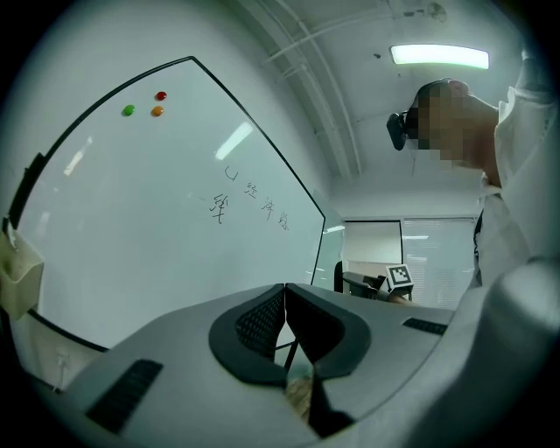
how far away is the point at 327,247 from the camera in this shot
Give it in m. A rough figure will do.
Answer: 1.6
Tell me the distance from the viewpoint to the point at 212,252. Give it in m. A rough figure will do.
Answer: 0.3
Tell me the distance from the viewpoint to the point at 374,221. Give it in m. A rough figure will do.
Answer: 2.0
Guess how far the point at 248,132 is from the lens. Give it in m. A rough figure will do.
Answer: 0.5
By how much does the camera's distance to the point at 339,128 exceed its distance to the point at 170,148? Give it in m. A rough figure will do.
Answer: 1.6
Depth estimate for the point at 325,212, please. Give it in m. A rough figure will do.
Answer: 1.7
